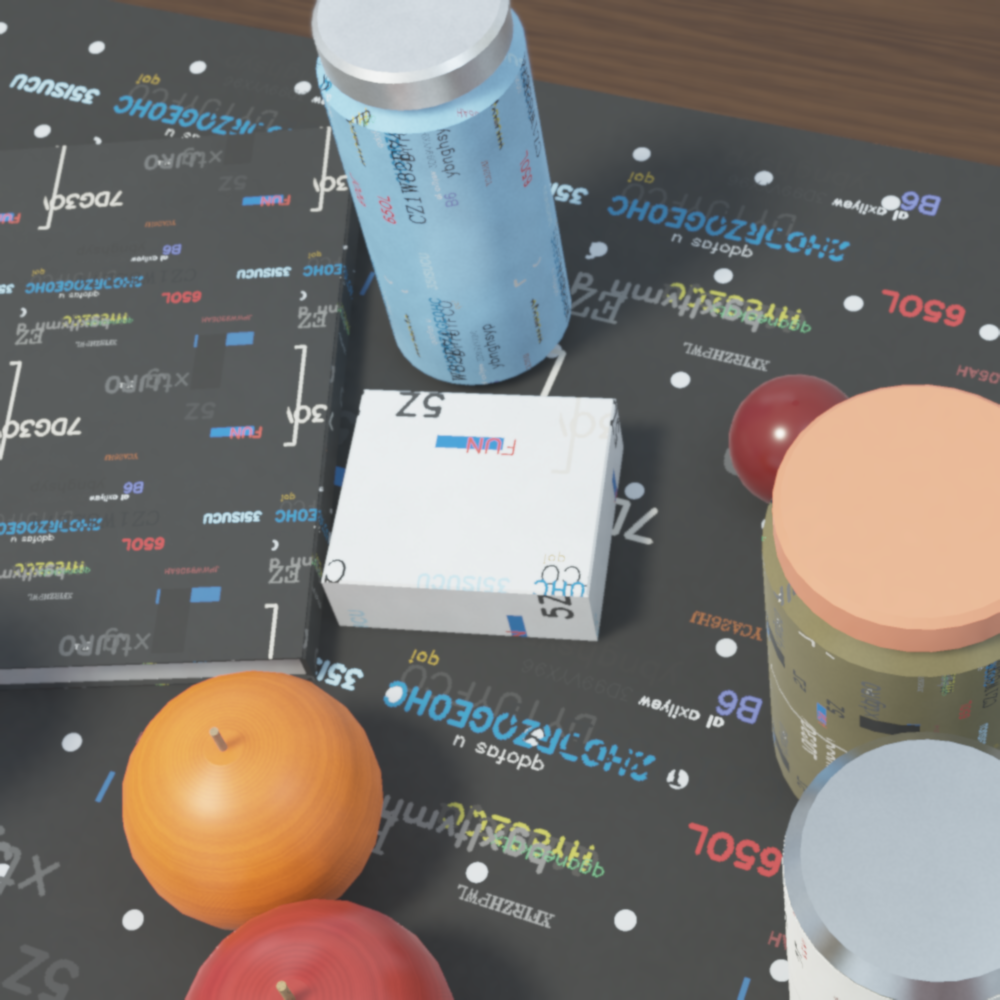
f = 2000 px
### What depth would a depth sensor at the camera report for the box near column 476, row 514? [inches] Roughly is fine.
25

### What depth would a depth sensor at the camera report for the jar near column 447, row 179? [inches] Roughly is fine.
24

### What depth would a depth sensor at the camera report for the spot at pixel column 294, row 647? [inches] Roughly is fine.
25

